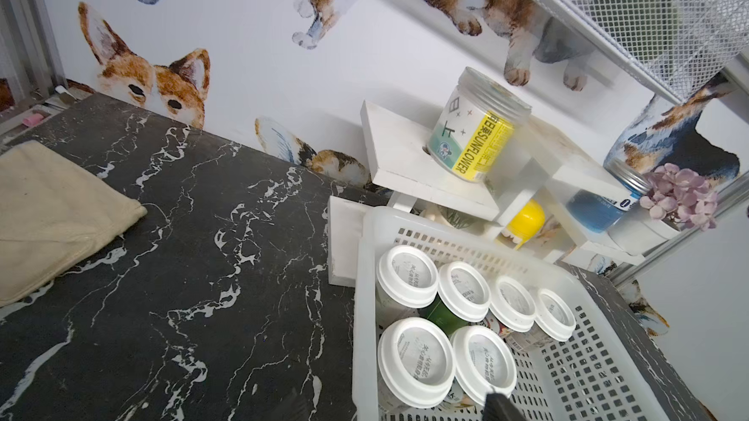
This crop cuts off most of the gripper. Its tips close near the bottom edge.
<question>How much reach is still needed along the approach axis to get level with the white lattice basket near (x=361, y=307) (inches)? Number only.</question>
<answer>5</answer>
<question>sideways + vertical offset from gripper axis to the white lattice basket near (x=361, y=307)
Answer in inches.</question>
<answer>left: 1, down: 2</answer>
